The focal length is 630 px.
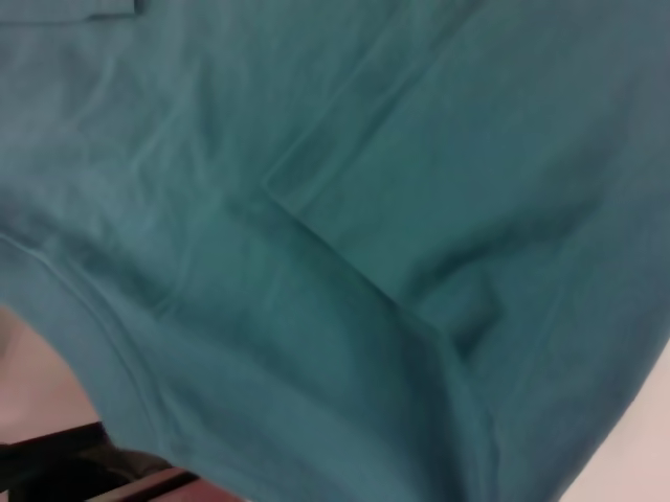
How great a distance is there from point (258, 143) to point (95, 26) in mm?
105

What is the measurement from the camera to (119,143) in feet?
0.963

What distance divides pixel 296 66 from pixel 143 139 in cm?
8.0

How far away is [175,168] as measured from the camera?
0.934ft

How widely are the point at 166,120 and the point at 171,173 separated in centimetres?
2.3

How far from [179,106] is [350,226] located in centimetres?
9.7

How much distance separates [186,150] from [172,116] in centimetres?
1.7

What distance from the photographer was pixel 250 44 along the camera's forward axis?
268 mm

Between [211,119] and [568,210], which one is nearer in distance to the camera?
[568,210]

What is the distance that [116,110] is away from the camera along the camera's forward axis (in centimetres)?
29.4

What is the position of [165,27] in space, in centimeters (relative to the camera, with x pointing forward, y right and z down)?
(28.5, -7.8, -10.1)

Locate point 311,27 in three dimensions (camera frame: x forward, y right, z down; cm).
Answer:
(25.9, -1.2, -9.2)

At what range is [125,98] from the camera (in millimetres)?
292

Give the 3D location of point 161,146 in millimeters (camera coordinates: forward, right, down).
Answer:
(286, -80, -48)

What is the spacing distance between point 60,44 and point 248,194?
130mm

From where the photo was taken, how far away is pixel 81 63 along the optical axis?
1.003ft

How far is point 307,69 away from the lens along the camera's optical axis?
262mm

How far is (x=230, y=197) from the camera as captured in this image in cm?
27.3

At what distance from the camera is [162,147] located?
0.939ft
